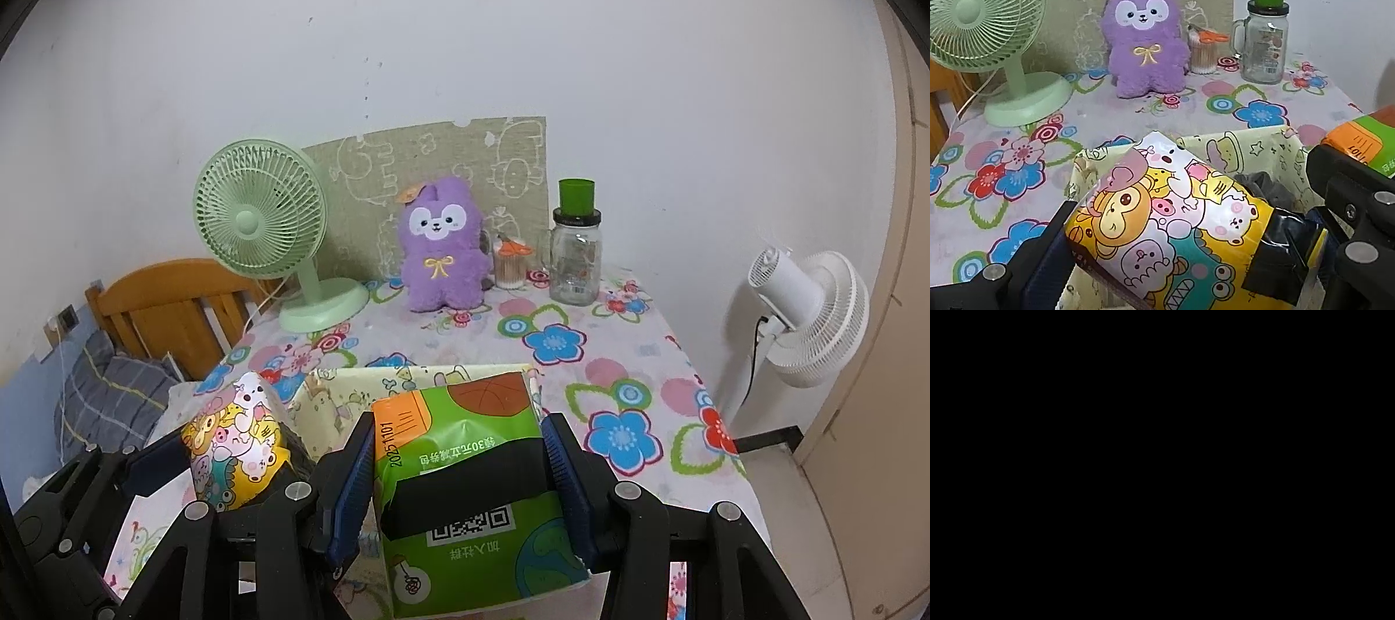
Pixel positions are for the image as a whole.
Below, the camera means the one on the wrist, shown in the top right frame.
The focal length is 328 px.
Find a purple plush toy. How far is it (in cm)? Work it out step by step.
Position in the image: (1145, 36)
Edge pixels: (1105, 42), (1180, 29)
Size in the image = √((1180 - 1105)² + (42 - 29)²) = 76 px
Physical size ≈ 13.0 cm
Distance = focal length × physical size / size in the image = 328 × 13.0 / 76 = 56.1 cm
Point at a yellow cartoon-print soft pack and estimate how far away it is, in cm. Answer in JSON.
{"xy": [1184, 235], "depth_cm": 9.1}
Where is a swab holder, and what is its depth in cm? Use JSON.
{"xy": [1203, 55], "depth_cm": 59.0}
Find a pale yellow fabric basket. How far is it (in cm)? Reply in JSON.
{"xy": [1243, 143], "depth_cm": 29.0}
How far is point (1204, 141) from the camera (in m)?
0.28
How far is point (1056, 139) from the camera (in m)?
0.45
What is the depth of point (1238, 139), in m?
0.29
